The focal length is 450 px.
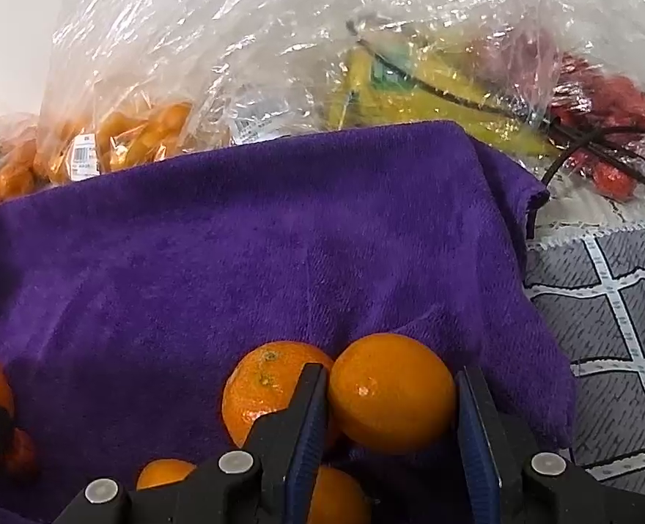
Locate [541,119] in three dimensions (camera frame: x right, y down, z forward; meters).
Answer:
(0.114, -0.077, 0.211)

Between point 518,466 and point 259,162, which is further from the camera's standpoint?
point 259,162

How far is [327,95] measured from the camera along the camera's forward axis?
0.819 feet

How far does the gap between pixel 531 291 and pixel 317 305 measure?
0.295 ft

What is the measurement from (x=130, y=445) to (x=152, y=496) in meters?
0.105

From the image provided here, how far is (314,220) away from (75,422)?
0.153 meters

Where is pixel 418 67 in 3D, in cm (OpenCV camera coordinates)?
(5.0, -10.9, 23.1)

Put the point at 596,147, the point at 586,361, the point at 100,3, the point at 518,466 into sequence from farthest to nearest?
1. the point at 100,3
2. the point at 596,147
3. the point at 586,361
4. the point at 518,466

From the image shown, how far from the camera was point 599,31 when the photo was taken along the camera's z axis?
20.2cm

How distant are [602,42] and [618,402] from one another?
203 mm

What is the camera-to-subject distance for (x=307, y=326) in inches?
7.21

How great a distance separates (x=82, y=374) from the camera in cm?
19.2

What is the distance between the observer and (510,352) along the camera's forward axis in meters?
0.119

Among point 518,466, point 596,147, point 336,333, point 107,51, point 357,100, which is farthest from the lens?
point 107,51

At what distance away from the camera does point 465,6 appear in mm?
201

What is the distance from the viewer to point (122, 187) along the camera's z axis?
0.839ft

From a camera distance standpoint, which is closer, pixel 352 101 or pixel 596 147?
pixel 596 147

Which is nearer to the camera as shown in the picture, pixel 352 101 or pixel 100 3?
pixel 352 101

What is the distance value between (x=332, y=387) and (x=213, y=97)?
0.236 metres

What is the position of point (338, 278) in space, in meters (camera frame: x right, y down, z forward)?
(0.007, 0.007, 0.198)

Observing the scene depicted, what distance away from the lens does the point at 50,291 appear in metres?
0.244

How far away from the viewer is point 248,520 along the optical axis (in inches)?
2.64

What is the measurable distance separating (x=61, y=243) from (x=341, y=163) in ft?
0.635
